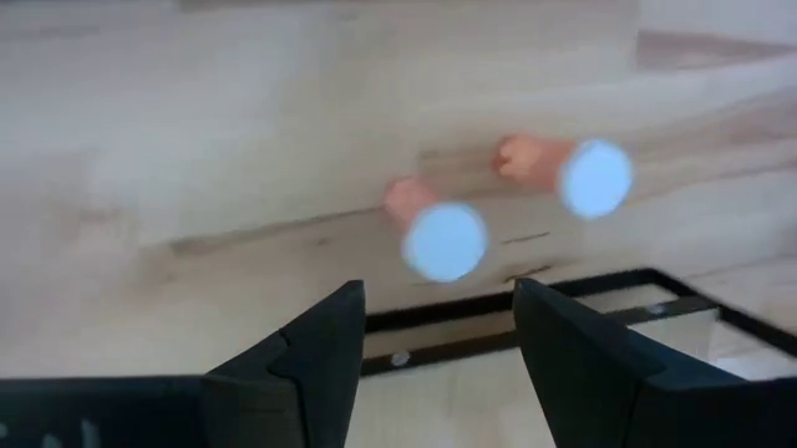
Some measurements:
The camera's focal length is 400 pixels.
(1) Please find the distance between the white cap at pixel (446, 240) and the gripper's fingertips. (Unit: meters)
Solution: 0.025 m
